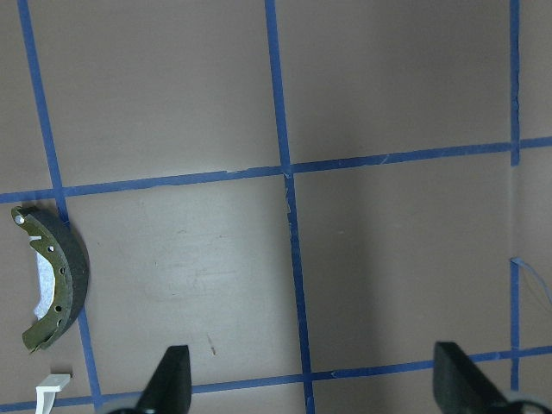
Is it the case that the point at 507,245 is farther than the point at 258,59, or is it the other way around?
the point at 507,245

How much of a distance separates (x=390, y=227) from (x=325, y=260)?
0.079 metres

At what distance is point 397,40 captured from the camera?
404mm

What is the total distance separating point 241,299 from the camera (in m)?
0.444

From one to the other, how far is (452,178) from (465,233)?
0.062 m

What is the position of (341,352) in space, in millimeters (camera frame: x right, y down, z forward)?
(72, 164, 457)

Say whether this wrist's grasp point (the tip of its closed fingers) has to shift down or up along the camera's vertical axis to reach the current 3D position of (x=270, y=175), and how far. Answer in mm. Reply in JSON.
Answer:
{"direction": "up", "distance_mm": 93}

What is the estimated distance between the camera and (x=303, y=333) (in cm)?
45.2

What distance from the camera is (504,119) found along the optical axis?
419 mm

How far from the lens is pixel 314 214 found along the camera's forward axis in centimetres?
43.1

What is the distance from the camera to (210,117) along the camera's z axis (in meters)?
0.412

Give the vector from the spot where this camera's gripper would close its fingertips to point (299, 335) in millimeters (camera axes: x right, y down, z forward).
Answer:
(12, 87, 293)

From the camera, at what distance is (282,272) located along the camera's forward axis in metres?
0.440

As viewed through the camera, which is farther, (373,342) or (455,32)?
(373,342)

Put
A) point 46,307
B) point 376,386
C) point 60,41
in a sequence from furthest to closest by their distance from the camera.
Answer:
point 376,386, point 46,307, point 60,41

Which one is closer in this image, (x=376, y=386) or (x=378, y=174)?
(x=378, y=174)

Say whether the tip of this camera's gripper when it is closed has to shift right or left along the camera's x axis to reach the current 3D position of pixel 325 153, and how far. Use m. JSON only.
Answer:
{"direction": "right", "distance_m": 0.037}

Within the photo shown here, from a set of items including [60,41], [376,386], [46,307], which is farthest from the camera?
[376,386]

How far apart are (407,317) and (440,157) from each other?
18.2 centimetres

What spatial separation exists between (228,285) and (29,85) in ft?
0.951

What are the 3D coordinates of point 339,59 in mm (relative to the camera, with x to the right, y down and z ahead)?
(62, -152, 406)

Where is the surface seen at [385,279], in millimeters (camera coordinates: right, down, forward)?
(119, 79, 444)

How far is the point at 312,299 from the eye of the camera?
1.464ft

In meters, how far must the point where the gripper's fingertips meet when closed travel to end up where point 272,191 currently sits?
0.277

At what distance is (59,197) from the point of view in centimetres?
42.2

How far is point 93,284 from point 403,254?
341 mm

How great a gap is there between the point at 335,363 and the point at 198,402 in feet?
0.542
